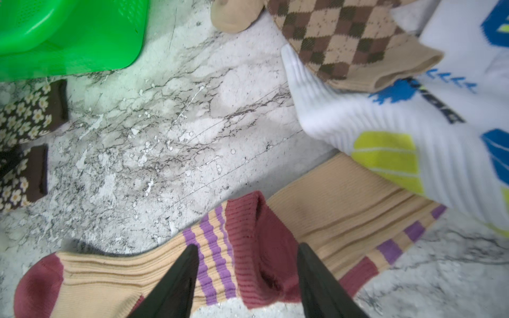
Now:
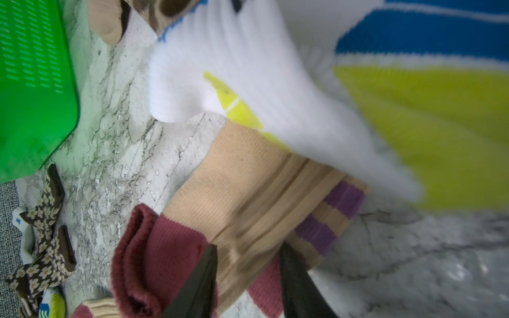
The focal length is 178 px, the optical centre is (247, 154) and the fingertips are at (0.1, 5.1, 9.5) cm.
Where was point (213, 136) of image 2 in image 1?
[309, 146]
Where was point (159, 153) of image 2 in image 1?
[243, 137]
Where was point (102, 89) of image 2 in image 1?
[187, 54]
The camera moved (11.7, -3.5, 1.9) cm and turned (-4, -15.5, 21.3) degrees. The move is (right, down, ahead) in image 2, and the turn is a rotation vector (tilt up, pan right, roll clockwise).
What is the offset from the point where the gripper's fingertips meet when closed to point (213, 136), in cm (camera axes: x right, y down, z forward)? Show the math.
Same point in image 1: (309, 146)
Lens distortion: small
With the camera's turn undone = (309, 146) rotated by (4, 15.5, -21.3) degrees = (359, 96)
Disparity in x = 359 - 213 = 146 px
Pixels from centre = 359 - 247 = 112 px
Depth = (focal length × move right - pixels from centre × move ahead) / disparity = (178 × 11.7 - 112 × 1.9) / 146 = (2082.6 - 212.8) / 146 = 1869.8 / 146 = 12.8 cm
Right of the camera = (x - centre x) × depth / focal length = (213 - 247) × 12.8 / 178 = -2.4 cm
Down from the camera = (y - centre y) × depth / focal length = (136 - 154) × 12.8 / 178 = -1.3 cm
Offset = (right, down, depth) - fingertips = (-2.4, -1.3, 12.8) - (0.1, 5.1, 9.5) = (-2.5, -6.4, 3.3) cm
Is that point where the fingertips would close? no
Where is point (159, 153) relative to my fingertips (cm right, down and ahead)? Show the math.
Same point in image 1: (243, 137)
Lens distortion: small
With the camera's turn undone = (243, 137) rotated by (4, 15.5, -21.3) degrees = (283, 118)
Disparity in x = 283 - 159 = 124 px
Pixels from centre = 283 - 247 = 36 px
Depth = (focal length × move right - pixels from centre × move ahead) / disparity = (178 × 11.7 - 36 × 1.9) / 124 = (2082.6 - 68.4) / 124 = 2014.2 / 124 = 16.2 cm
Right of the camera = (x - centre x) × depth / focal length = (159 - 247) × 16.2 / 178 = -8.0 cm
Down from the camera = (y - centre y) × depth / focal length = (153 - 154) × 16.2 / 178 = -0.1 cm
Offset = (right, down, depth) - fingertips = (-8.0, -0.1, 16.2) - (0.1, 5.1, 9.5) = (-8.1, -5.2, 6.7) cm
Is that point where the fingertips would close? no
